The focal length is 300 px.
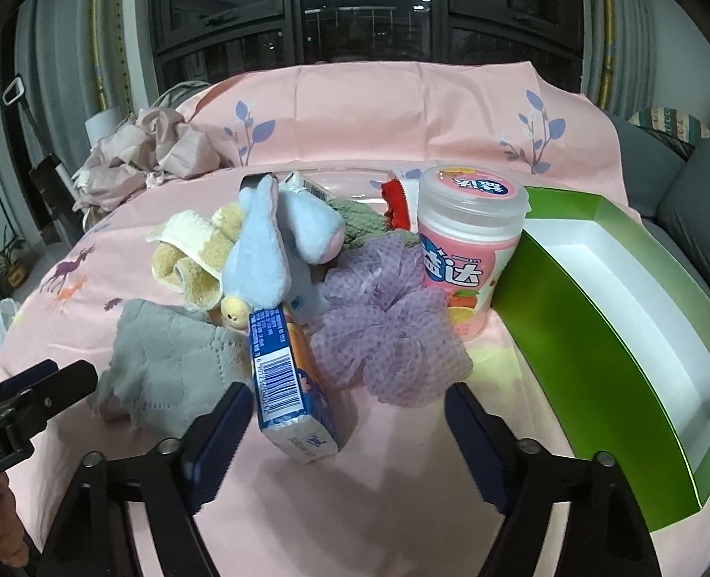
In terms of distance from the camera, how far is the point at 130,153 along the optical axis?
43.4cm

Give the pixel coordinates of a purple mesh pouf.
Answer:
(390,333)

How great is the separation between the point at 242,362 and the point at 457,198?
0.483ft

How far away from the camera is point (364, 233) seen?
0.239 m

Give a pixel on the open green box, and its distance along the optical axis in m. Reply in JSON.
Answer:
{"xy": [568, 314], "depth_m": 0.133}

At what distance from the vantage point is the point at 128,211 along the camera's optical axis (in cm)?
41.9

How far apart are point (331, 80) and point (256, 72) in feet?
0.612

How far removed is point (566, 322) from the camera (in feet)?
0.446

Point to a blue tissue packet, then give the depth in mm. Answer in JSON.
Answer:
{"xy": [289, 381], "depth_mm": 122}

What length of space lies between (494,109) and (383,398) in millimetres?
580

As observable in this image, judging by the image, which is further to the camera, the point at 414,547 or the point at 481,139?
the point at 481,139

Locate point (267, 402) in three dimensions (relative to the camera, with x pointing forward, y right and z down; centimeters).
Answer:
(11.6, -3.7, 4.8)

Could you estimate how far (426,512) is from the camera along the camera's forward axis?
0.377 feet

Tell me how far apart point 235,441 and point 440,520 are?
108 mm

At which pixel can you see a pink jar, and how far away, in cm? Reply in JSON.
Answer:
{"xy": [467, 246], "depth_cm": 14.7}

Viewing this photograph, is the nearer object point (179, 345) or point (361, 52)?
point (179, 345)

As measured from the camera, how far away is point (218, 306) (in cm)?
22.4

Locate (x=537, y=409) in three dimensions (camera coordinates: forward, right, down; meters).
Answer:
(0.151, 0.115, 0.074)

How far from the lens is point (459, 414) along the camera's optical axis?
93 mm

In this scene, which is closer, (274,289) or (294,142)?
(274,289)

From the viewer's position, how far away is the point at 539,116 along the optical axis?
0.427m
